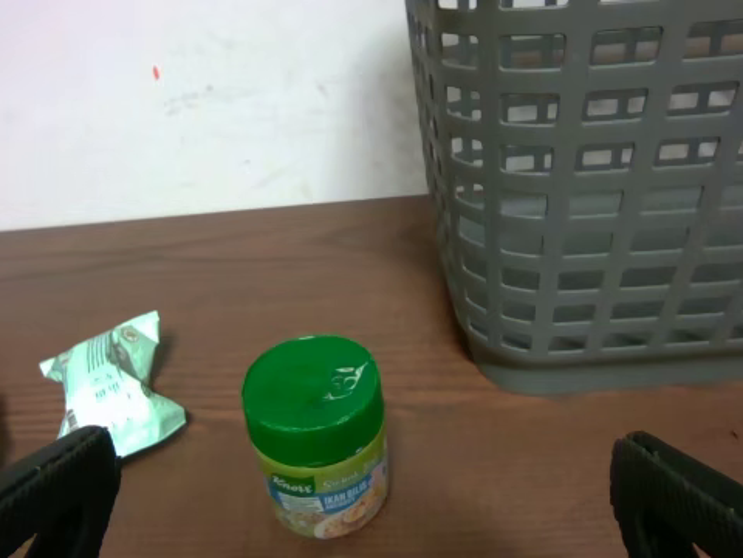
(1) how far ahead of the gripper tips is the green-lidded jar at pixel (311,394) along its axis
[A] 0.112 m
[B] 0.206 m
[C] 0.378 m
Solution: A
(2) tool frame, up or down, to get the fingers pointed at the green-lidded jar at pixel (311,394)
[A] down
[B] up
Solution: A
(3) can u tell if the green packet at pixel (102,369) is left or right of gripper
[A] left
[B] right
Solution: A
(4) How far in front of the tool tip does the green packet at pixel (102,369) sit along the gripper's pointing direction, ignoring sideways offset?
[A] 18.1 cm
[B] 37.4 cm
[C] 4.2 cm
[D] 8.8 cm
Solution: A
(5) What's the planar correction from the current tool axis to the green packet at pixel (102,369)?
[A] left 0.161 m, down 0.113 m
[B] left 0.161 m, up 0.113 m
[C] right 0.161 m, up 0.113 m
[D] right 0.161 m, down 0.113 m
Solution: A
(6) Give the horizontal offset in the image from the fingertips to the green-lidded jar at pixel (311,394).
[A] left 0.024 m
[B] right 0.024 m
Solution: A
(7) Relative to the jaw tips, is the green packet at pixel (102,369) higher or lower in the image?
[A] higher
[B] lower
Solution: A
